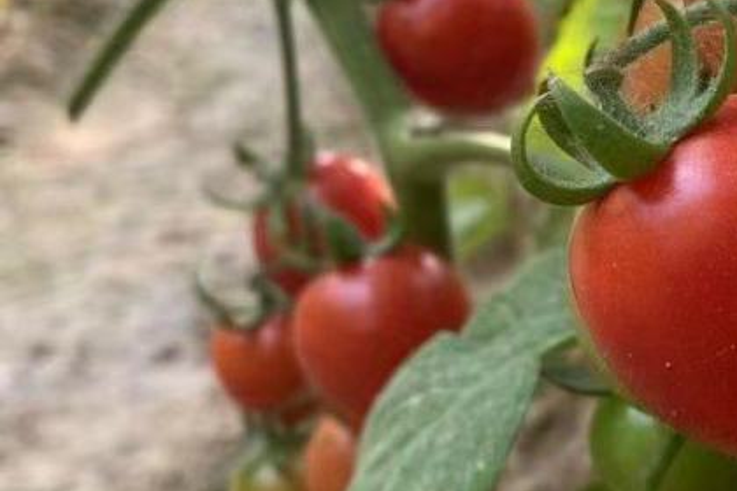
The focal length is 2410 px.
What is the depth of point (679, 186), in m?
0.259
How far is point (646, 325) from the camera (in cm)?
26.1
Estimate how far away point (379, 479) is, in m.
0.361
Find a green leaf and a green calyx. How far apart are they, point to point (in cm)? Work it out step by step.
Green leaf: at (430, 470), depth ≈ 35.1 cm
Green calyx: at (615, 123), depth ≈ 25.8 cm
Offset in the image plane ≈ 4.9 cm
Depth offset = 35.1 - 25.8 = 9.3 cm
Distance = √(offset in the image plane² + depth offset²) = √(4.9² + 9.3²) = 10.5 cm
